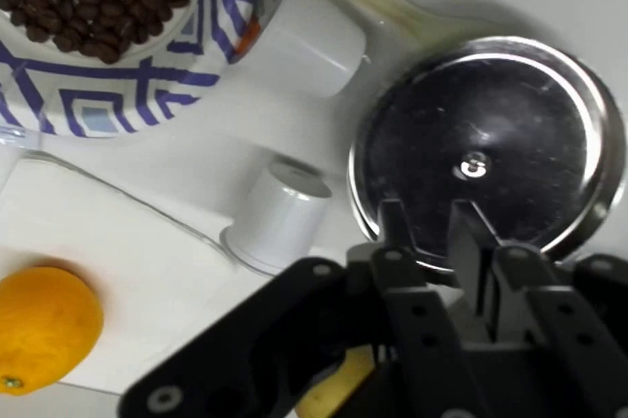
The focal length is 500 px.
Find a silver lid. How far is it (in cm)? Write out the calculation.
Position in the image: (488, 126)
Opposite edges: (347, 178), (626, 130)
Size in pixels = sqrt((626 - 347)**2 + (178 - 130)**2) = 283 px
True size ~ 12.7 cm
Depth = focal length * true size / size in pixels = 500 * 12.7 / 283 = 22.4 cm
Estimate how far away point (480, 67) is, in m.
0.218
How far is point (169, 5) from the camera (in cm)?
22.3
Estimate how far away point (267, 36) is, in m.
0.189
